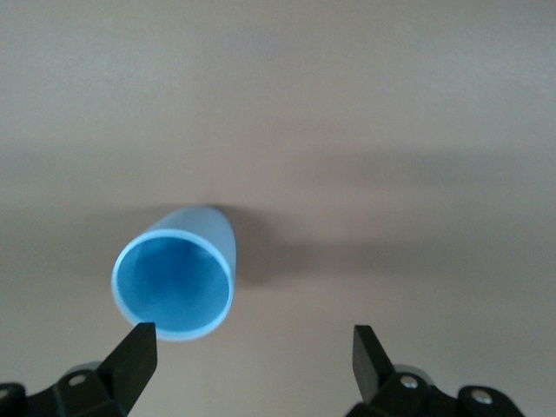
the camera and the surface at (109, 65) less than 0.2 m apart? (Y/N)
N
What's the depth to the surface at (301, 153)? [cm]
29
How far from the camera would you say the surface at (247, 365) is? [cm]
35
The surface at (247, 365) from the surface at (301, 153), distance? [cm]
23
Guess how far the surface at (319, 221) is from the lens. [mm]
307
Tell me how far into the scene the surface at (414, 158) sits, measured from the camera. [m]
0.29
